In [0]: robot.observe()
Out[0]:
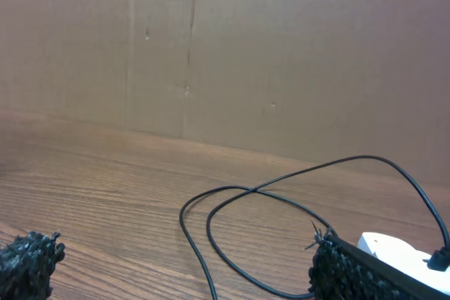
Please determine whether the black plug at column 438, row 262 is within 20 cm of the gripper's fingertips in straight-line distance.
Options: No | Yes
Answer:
No
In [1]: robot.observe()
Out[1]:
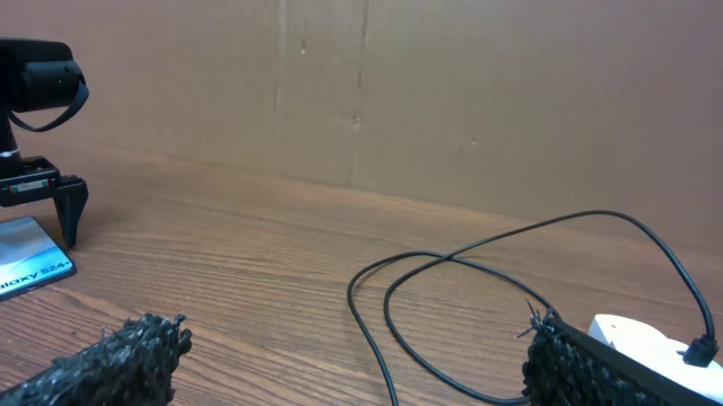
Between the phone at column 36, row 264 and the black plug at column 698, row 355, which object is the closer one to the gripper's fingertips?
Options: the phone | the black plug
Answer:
the black plug
